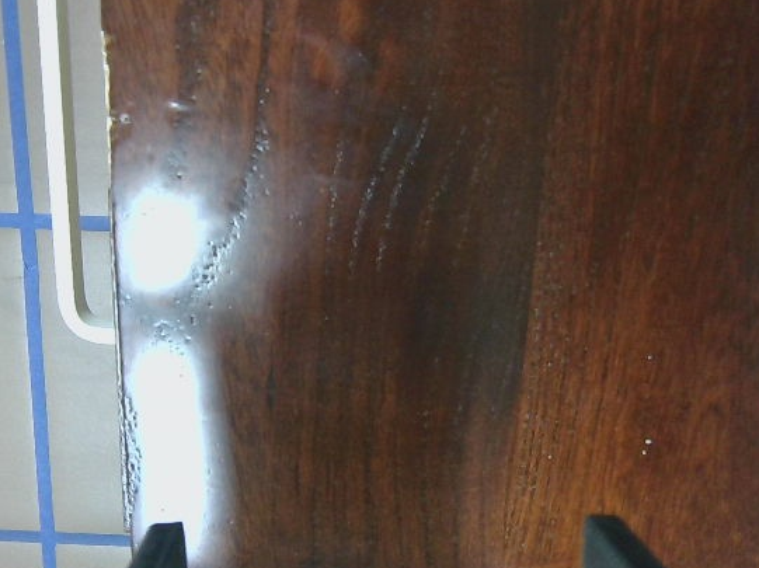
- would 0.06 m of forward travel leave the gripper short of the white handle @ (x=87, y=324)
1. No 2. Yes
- 2
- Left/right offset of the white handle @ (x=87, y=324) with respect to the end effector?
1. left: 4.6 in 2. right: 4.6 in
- 1
